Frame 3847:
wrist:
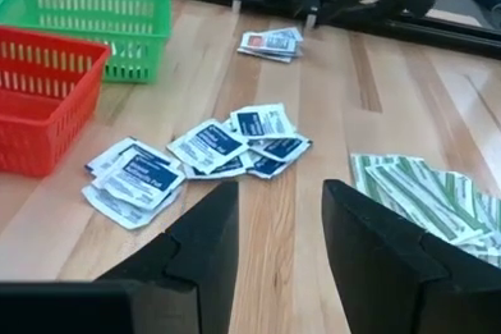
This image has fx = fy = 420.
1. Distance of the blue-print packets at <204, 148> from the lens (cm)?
32.7 centimetres.
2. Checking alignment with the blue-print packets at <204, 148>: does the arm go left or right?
Left.
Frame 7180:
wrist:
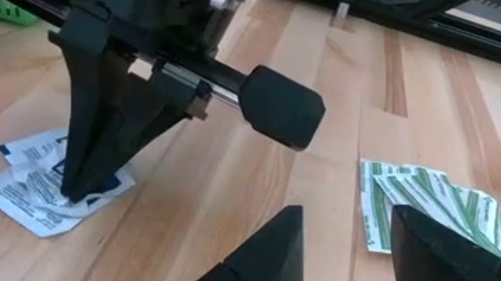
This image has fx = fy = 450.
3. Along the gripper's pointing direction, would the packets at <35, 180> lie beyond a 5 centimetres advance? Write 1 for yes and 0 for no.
1
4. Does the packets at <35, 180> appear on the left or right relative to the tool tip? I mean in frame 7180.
Left.
